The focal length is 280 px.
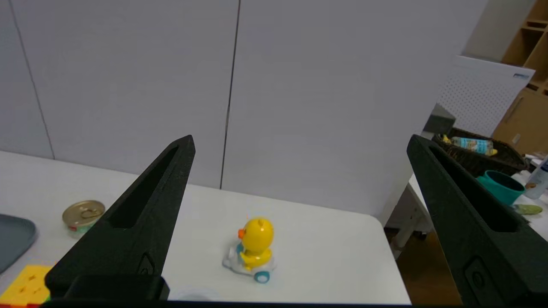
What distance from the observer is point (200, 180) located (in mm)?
673

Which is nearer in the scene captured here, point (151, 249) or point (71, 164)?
point (151, 249)

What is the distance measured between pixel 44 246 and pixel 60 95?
308mm

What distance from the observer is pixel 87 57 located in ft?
1.75

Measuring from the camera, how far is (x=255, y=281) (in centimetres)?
48.7

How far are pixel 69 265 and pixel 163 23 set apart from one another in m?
0.53

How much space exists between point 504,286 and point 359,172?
58.7cm

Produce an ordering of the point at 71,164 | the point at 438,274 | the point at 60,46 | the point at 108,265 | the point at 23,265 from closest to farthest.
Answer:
the point at 108,265
the point at 23,265
the point at 60,46
the point at 71,164
the point at 438,274

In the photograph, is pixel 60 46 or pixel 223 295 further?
pixel 60 46

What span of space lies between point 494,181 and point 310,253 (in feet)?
2.14

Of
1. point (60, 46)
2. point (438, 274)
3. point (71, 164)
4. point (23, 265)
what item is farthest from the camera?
point (438, 274)

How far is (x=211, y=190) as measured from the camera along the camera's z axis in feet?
2.20

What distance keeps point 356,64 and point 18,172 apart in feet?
2.42

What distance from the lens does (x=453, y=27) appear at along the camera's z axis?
1.539ft

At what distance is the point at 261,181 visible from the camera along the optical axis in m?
0.67

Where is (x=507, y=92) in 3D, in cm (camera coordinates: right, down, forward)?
(104.3, -28.6, 124.3)

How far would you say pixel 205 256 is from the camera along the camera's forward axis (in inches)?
20.02

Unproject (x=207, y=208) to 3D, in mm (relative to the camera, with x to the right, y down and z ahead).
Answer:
(-152, 117, 615)

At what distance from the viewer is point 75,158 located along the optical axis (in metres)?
0.66

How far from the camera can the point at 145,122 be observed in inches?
23.55

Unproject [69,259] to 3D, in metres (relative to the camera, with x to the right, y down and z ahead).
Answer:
(-0.047, 0.024, 0.063)

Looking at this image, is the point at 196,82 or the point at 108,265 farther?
the point at 196,82

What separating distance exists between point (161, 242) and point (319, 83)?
49.1cm
